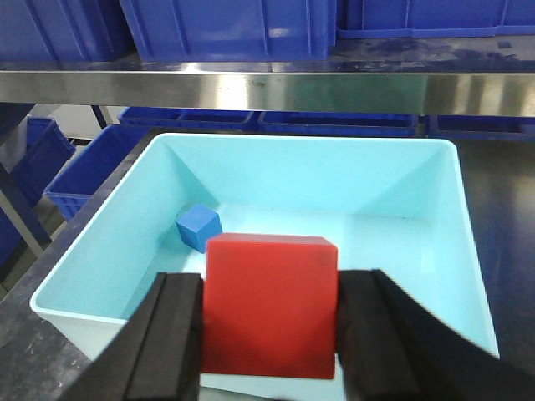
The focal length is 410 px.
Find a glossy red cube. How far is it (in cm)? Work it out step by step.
Position in the image: (272, 305)
Edge pixels: (203, 302), (336, 308)
Size in the image = √((336 − 203)² + (308 − 302)²) = 133 px
True size ≈ 3.3 cm
Distance from the camera = focal length × true size ÷ size in the image = 410 × 3.3 ÷ 133 = 10.2 cm
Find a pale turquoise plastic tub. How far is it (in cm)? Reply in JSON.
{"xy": [101, 251], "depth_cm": 36.1}
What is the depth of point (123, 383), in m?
0.069
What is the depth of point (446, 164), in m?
0.386
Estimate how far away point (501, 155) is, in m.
0.540
